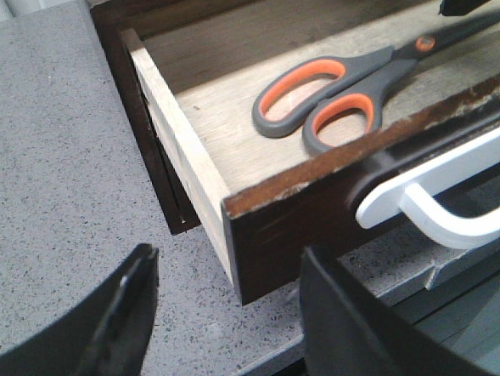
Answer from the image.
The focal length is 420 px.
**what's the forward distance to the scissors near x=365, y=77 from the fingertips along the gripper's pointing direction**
Roughly 18 centimetres

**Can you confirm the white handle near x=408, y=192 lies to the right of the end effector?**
Yes

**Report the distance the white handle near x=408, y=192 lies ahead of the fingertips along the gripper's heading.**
Roughly 5 centimetres

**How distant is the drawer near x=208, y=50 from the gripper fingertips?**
Roughly 22 centimetres

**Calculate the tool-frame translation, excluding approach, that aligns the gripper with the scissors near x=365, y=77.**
9 centimetres right / 2 centimetres up

